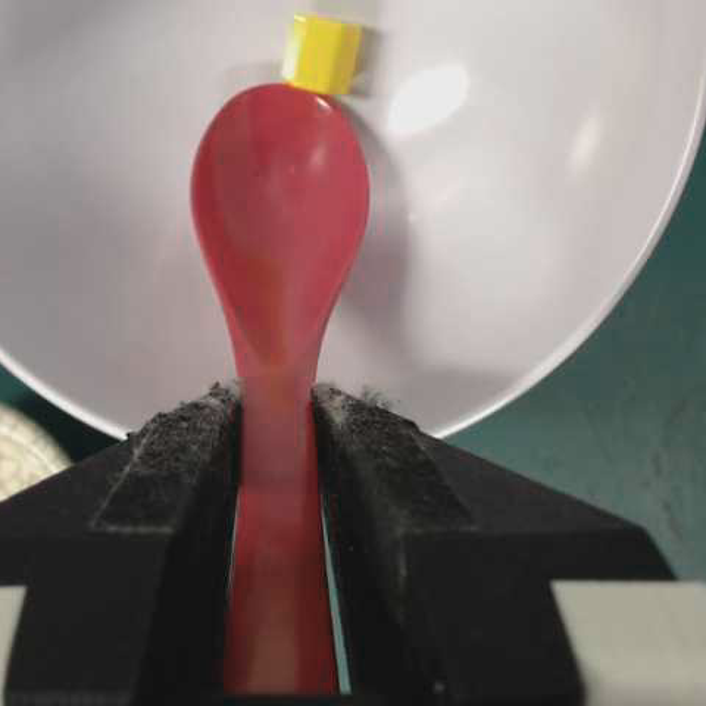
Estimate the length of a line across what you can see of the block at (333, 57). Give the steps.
Real size ~ 1.9 cm
Endpoints: (285, 48), (362, 63)
Apparent size = sqrt((362 - 285)**2 + (63 - 48)**2) = 78 px
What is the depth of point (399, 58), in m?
0.22
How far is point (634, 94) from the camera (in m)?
0.18
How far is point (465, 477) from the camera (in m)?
0.10
